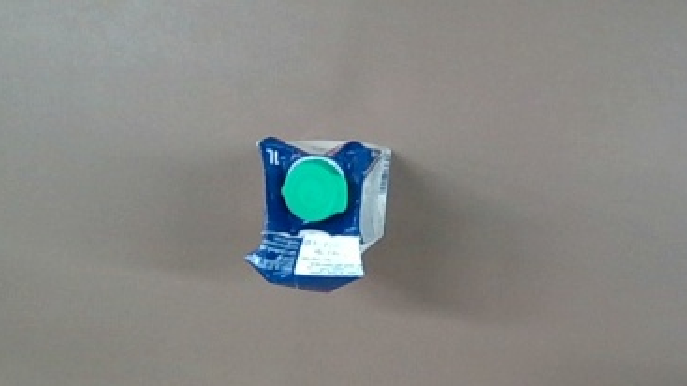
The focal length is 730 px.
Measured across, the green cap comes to 1.3 inches.
